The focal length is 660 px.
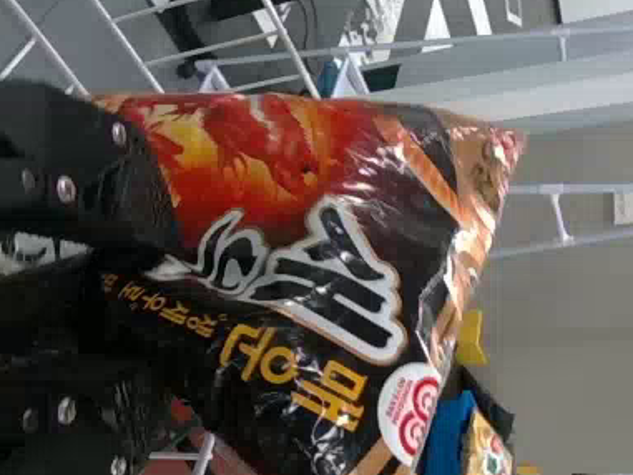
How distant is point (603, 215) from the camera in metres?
1.465

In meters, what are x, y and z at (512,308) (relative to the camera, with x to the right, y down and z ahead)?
(0.439, 0.158, 1.424)

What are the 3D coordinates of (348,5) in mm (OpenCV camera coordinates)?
(150, -1030, 3019)

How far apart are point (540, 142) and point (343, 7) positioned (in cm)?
153.4

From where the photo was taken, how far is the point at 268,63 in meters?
2.242

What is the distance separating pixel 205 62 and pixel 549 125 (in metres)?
0.960

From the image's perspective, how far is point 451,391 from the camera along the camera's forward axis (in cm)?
129.3

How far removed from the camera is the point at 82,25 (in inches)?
64.91

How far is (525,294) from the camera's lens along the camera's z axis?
4.657 feet

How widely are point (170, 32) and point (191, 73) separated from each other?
0.118 metres

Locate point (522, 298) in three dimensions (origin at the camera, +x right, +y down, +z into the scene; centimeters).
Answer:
(46.1, 13.5, 142.0)

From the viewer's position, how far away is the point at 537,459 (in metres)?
1.766

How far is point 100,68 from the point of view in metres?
1.686

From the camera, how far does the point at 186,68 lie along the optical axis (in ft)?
6.332

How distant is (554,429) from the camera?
1.632 m

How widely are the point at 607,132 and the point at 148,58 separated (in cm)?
121.4
